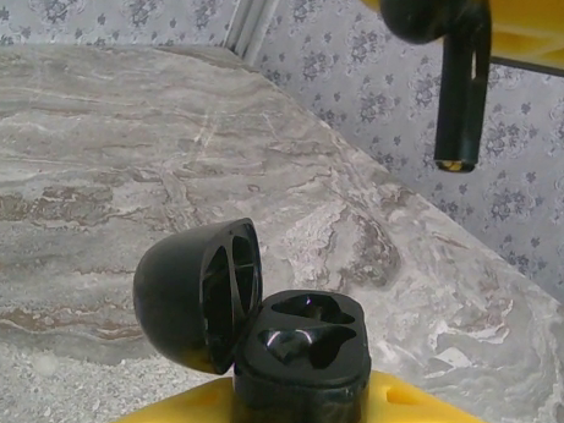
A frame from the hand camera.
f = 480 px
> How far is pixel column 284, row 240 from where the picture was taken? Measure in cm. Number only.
42.2
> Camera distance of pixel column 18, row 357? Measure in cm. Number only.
24.9
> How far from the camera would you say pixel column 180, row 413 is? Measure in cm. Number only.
7.1
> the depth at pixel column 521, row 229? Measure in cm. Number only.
62.8
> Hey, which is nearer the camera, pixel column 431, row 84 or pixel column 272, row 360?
pixel column 272, row 360
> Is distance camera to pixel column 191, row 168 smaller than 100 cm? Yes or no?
Yes
